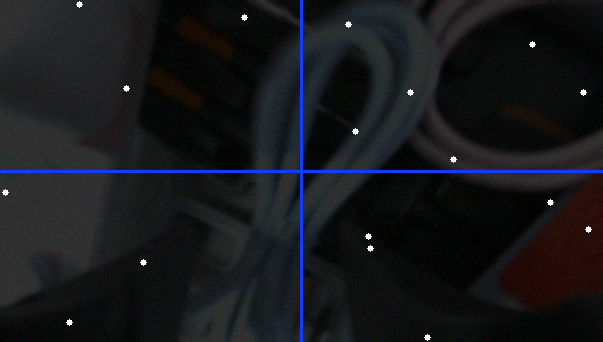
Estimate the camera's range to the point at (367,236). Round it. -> Approximately 0.12 m
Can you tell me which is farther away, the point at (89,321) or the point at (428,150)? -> The point at (428,150)
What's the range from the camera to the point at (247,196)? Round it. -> Approximately 0.21 m
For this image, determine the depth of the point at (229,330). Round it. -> Approximately 0.16 m
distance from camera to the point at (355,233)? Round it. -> Approximately 0.13 m
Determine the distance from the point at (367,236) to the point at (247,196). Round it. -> Approximately 0.10 m
